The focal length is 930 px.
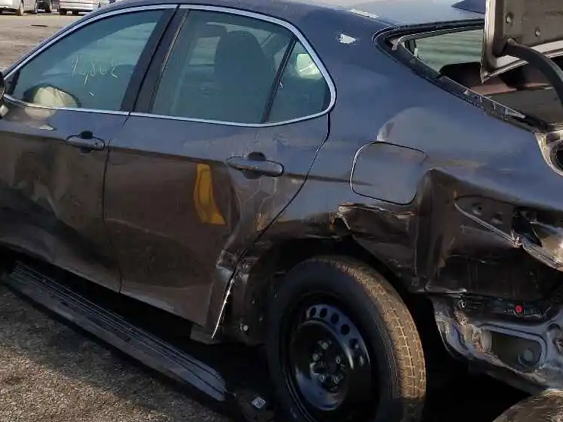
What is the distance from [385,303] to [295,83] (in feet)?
3.15

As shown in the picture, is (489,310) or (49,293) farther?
(49,293)

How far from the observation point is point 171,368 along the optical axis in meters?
4.03

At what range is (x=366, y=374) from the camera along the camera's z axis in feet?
10.4

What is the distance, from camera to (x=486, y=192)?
2793mm

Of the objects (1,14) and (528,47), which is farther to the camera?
(1,14)

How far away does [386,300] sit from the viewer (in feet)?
10.1

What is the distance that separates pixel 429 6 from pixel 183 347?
1886 millimetres

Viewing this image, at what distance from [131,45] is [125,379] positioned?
1.49m

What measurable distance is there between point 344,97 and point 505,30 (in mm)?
619

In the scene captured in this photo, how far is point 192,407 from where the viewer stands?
3.89 metres

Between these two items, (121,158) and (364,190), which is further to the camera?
(121,158)

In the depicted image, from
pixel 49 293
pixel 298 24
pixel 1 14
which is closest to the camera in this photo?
pixel 298 24

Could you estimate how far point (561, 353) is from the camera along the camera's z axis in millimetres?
2711

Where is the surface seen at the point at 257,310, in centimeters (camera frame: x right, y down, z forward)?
(-9, 38, 362)

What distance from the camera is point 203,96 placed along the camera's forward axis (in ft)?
12.7

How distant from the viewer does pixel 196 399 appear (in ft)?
12.8

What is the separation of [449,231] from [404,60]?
0.71 m

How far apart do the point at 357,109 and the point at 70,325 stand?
2.15 m

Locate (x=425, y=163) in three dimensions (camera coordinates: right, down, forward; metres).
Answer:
(0.47, -0.15, 2.98)

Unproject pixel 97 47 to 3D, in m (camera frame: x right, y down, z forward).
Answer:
(-0.89, -0.80, 4.61)

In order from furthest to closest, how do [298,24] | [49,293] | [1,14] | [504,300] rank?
1. [1,14]
2. [49,293]
3. [298,24]
4. [504,300]

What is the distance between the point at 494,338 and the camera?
288cm
